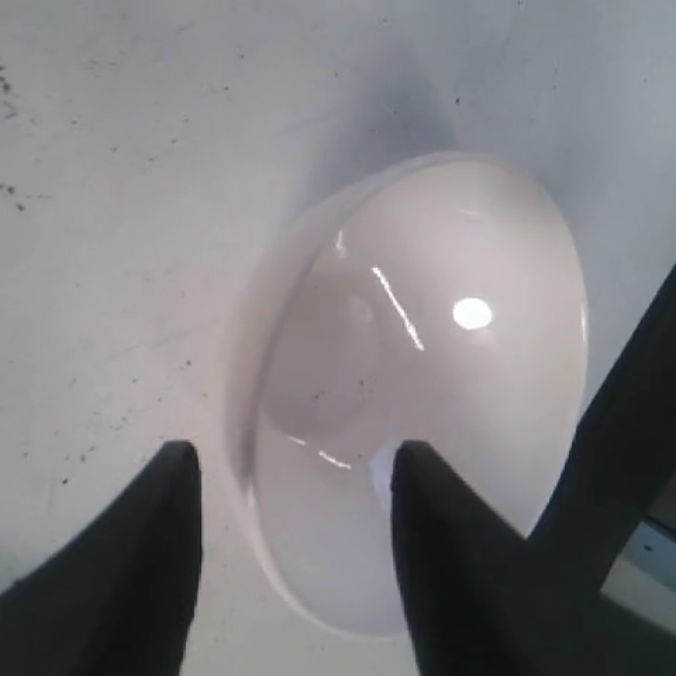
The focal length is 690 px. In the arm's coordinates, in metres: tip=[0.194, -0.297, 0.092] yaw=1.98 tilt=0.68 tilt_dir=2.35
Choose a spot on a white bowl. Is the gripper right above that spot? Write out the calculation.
White bowl: pixel (417, 309)
Going straight down, the gripper lands at: (132, 406)
Gap right in the picture ≈ 0.085 m
Gap up in the picture ≈ 0.019 m
Picture right, in the arm's axes = (cos(yaw), sin(yaw)) = (cos(1.98), sin(1.98)) = (-0.398, 0.917)
Picture up, in the arm's axes = (-sin(yaw), cos(yaw)) = (-0.917, -0.398)
Move = gap right · picture right + gap up · picture up = 0.085 · (-0.398, 0.917) + 0.019 · (-0.917, -0.398) = (-0.051, 0.070) m
New position = tip + move = (0.194, -0.297) + (-0.051, 0.070) = (0.143, -0.227) m
Distance to move = √((-0.051)² + 0.070²) = 0.087 m
Lined up (within 0.02 m)? 0.087 ≥ 0.02, so no
